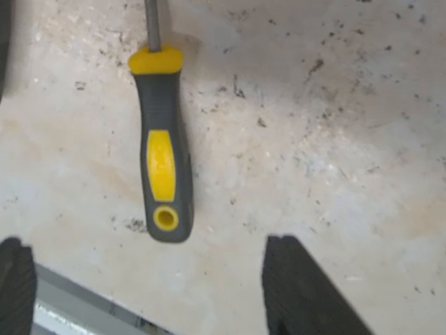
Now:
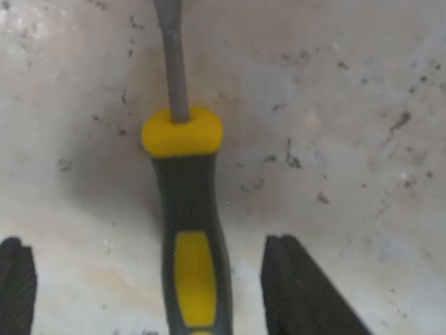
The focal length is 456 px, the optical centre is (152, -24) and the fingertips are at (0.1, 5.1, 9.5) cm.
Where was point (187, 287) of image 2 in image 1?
[156, 171]
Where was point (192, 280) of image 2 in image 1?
[159, 166]
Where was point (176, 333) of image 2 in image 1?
[149, 207]
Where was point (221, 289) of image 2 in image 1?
[180, 177]
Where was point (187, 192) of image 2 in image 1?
[155, 100]
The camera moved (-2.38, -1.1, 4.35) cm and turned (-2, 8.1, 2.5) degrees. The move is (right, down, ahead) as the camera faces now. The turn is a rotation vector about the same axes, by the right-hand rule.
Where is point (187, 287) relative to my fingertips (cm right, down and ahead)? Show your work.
Match in image 1: (156, 171)
Lens distortion: small
Corrected for the turn = (156, 171) rotated by (2, -8.1, -2.5) degrees = (100, 155)
Shift in y = 155 - 287 = -132 px
Pixels from centre = 155 - (-24) = 179 px
Depth = (focal length * move down - pixels from centre * move ahead) / shift = (456 * (-1.1) - 179 * 4.35) / (-132) = (-501.6 - 778.65) / (-132) = -1280.25 / (-132) = 9.7 cm
Right of the camera ≈ 0.8 cm
Down from the camera ≈ 6.1 cm
Offset = (right, down, depth) - fingertips = (0.8, 6.1, 9.7) - (0.1, 5.1, 9.5) = (0.7, 1.0, 0.2) cm
Between the fingers? maybe
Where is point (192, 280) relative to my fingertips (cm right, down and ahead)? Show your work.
Match in image 1: (159, 166)
Lens distortion: small
Corrected for the turn = (159, 166) rotated by (2, -8.1, -2.5) degrees = (103, 150)
Shift in y = 150 - 280 = -130 px
Pixels from centre = 150 - (-24) = 174 px
Depth = (focal length * move down - pixels from centre * move ahead) / shift = (456 * (-1.1) - 174 * 4.35) / (-130) = (-501.6 - 756.9) / (-130) = -1258.5 / (-130) = 9.7 cm
Right of the camera ≈ 0.9 cm
Down from the camera ≈ 6.0 cm
Offset = (right, down, depth) - fingertips = (0.9, 6.0, 9.7) - (0.1, 5.1, 9.5) = (0.8, 0.9, 0.2) cm
Between the fingers? yes
